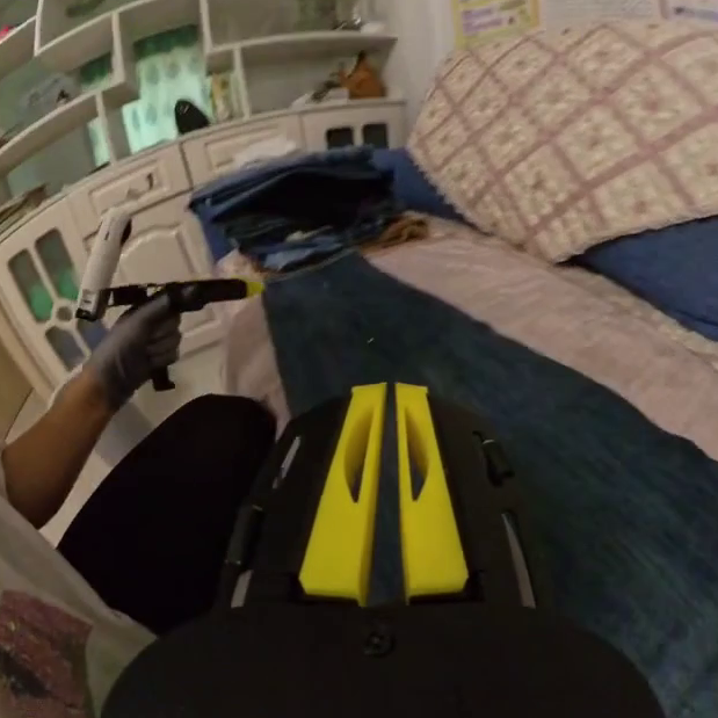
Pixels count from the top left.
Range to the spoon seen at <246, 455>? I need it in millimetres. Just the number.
Not in this picture
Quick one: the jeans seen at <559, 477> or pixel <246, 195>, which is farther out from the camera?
pixel <246, 195>
